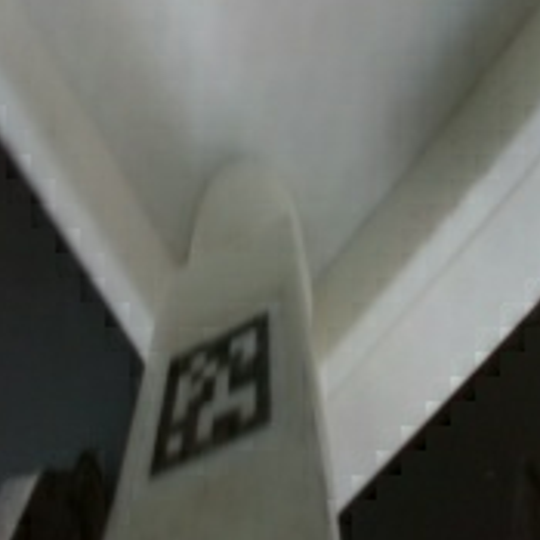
Query: Estimate how far the point at <374, 165> lies from the point at <4, 411> in the physical scene. Answer in inches.
Result: 5.0 inches
Query: Estimate how far the point at <294, 57> lies from the point at <44, 223> in the physical scene. Answer in inches.
Result: 3.1 inches
Query: Estimate how far the point at <347, 208> lies from the point at <134, 47> in the physical scene. Answer in inches.
Result: 2.6 inches
Query: Where along the depth axis is the point at <294, 57>, counting from the camera? Answer in inches.
Result: 5.4 inches
Query: At what distance from the camera does the point at <347, 208> appear? Answer in inches.
Result: 5.9 inches
Query: I want to know how far the point at <408, 254> is from the camera. Answer in inches.
Result: 5.0 inches
